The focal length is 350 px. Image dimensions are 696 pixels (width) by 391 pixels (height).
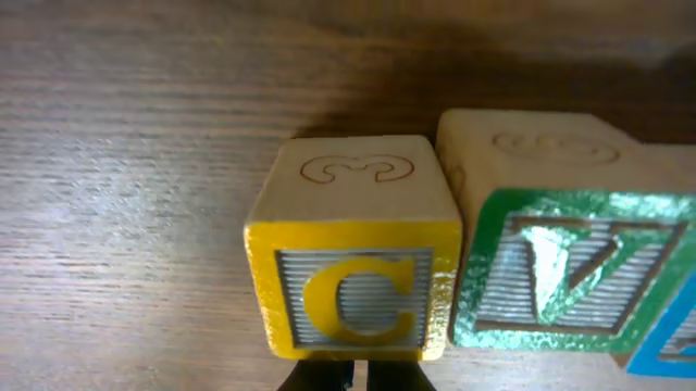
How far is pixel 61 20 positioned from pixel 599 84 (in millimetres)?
98

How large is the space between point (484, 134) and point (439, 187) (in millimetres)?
13

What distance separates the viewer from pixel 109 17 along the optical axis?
0.062 meters

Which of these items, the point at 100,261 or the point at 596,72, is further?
the point at 100,261

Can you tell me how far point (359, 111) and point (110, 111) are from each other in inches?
1.98

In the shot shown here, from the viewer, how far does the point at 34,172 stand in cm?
7.9

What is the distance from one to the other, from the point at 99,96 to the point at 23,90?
0.60 inches

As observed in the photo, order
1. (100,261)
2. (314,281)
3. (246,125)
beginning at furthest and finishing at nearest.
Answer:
(100,261) → (246,125) → (314,281)

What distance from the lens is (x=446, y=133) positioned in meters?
0.063

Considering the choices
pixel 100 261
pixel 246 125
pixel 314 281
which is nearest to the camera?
pixel 314 281

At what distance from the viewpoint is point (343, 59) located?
6.4 cm

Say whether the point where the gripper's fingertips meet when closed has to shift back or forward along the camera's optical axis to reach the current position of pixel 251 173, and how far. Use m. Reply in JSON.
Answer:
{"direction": "back", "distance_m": 0.019}

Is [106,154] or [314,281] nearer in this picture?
[314,281]

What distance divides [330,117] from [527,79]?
0.037 m

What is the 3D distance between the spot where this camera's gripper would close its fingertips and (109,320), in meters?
0.071

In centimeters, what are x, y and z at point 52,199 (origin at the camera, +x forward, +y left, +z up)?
(8.2, 7.0, -0.1)

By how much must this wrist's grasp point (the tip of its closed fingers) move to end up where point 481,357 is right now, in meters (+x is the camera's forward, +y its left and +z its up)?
(0.010, -0.041, -0.015)

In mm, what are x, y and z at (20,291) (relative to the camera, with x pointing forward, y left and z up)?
(99, 93, -27)

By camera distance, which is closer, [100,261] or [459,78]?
[459,78]

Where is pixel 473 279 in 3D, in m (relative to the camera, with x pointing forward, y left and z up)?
(0.049, -0.017, -0.011)

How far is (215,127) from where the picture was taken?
0.072m

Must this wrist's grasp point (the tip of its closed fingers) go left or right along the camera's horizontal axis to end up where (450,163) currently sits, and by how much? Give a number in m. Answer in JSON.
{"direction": "right", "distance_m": 0.017}

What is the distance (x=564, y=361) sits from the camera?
0.104m

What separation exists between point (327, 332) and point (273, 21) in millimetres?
53

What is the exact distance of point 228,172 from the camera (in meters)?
0.077

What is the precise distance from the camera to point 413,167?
2.22 inches

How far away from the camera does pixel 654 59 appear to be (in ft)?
0.200
